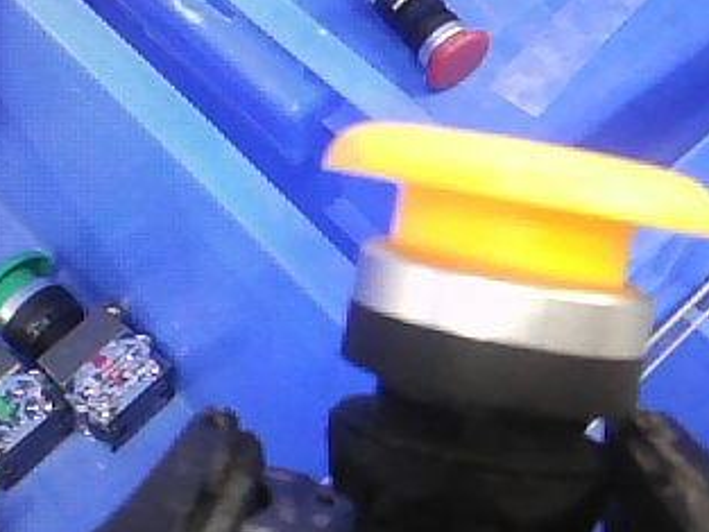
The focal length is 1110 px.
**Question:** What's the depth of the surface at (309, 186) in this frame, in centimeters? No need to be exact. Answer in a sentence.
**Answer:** The range from the camera to the surface at (309, 186) is 38 cm.

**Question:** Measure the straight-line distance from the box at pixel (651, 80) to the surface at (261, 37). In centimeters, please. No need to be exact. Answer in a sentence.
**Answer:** distance from the box at pixel (651, 80) to the surface at (261, 37) is roughly 29 cm

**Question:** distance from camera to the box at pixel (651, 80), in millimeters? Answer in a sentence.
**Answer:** The box at pixel (651, 80) sits 578 mm from the camera.

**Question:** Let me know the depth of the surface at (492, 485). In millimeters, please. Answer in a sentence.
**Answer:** Measured from the camera, the surface at (492, 485) is 108 mm away.

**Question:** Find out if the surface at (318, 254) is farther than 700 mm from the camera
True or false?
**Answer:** false

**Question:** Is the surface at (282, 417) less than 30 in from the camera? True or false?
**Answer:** true

